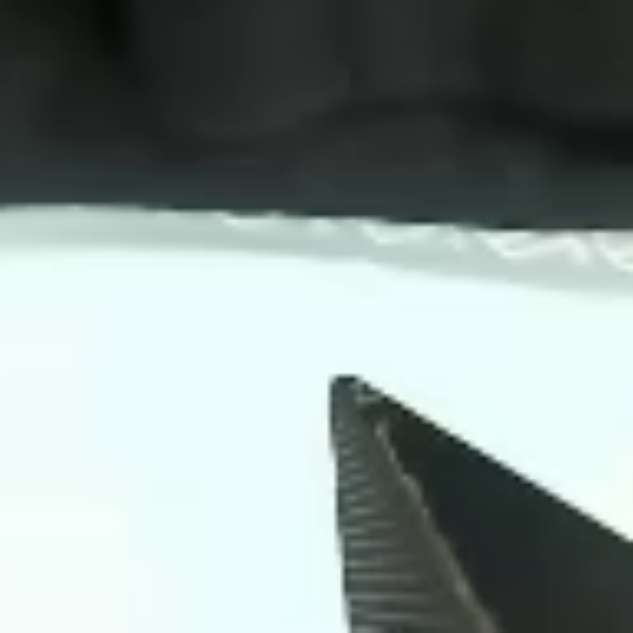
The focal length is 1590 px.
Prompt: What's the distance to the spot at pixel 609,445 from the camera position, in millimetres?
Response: Around 380 millimetres.

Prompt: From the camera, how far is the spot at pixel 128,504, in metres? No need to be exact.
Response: 0.31 metres or so.

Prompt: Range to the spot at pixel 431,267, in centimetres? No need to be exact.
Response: The spot at pixel 431,267 sits about 34 centimetres away.

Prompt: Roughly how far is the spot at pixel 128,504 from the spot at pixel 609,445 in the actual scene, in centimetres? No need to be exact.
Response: Around 13 centimetres, point to point.

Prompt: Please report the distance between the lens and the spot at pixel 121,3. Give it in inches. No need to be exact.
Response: That's 11 inches.

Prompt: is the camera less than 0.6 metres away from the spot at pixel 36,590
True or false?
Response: true

